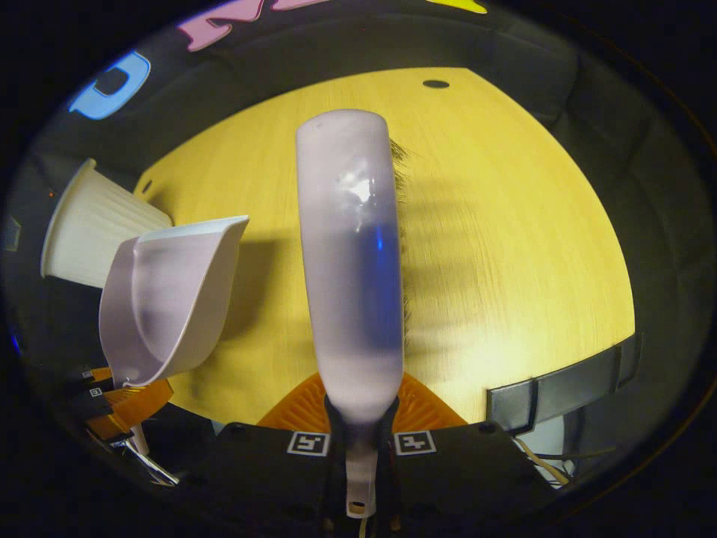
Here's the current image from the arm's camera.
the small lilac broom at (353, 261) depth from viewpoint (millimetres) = 85
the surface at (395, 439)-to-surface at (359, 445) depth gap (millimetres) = 27
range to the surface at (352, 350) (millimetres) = 88
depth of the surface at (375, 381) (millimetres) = 89
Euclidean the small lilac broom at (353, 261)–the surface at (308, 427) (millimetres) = 84
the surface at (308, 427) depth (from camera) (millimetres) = 72
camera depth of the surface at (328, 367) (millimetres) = 92
